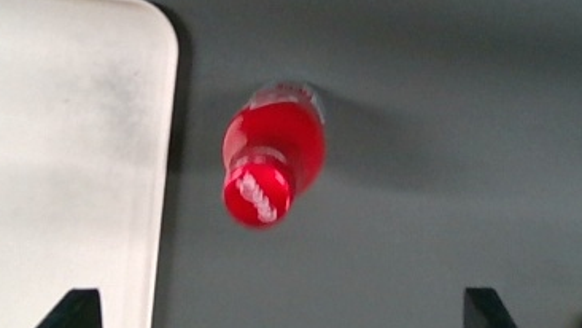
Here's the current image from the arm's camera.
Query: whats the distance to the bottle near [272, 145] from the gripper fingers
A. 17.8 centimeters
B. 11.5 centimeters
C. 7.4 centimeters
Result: B.
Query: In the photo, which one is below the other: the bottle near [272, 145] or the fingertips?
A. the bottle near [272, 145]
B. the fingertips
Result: B.
